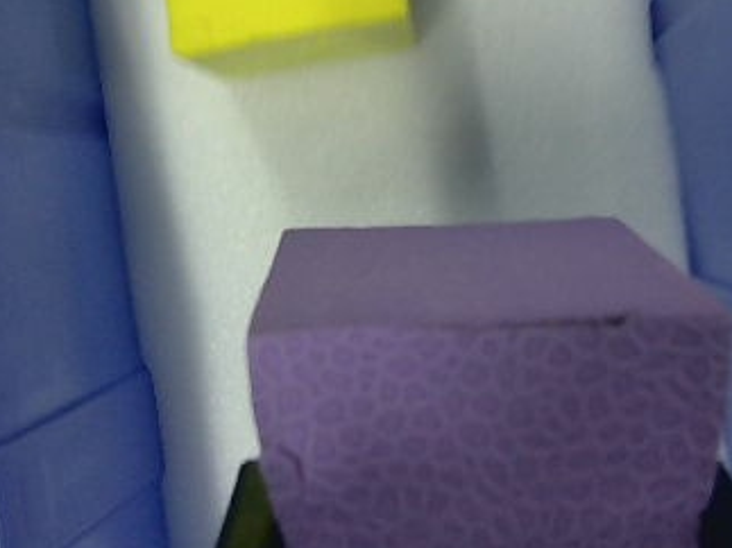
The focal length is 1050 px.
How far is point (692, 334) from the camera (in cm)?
13.3
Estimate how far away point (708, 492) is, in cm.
13.5
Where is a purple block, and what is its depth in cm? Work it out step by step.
Position in the image: (488, 399)
Opposite edges: (264, 450), (715, 450)
Size in pixels = 715 - 264 = 451 px
Physical size ≈ 5.8 cm
Depth = focal length * physical size / size in pixels = 1050 * 5.8 / 451 = 13.5 cm
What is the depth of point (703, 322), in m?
0.133
